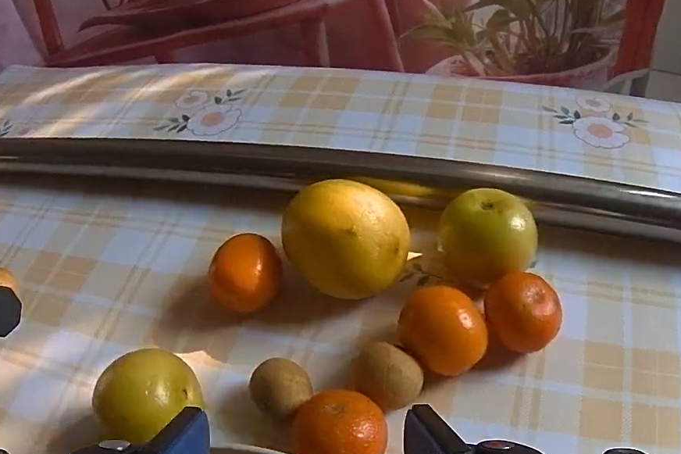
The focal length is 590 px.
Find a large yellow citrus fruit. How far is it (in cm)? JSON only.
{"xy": [343, 233], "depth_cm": 24.9}
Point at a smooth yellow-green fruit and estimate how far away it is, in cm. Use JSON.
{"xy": [144, 388], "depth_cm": 22.3}
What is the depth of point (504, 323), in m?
0.236
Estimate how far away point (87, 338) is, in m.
0.295
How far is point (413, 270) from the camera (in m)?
0.290
